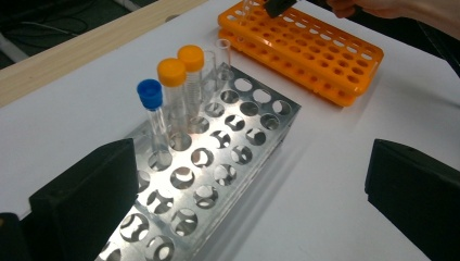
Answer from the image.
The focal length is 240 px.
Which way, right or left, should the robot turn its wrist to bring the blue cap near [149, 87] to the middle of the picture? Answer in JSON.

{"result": "left"}

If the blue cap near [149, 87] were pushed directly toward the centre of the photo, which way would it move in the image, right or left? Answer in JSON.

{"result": "right"}

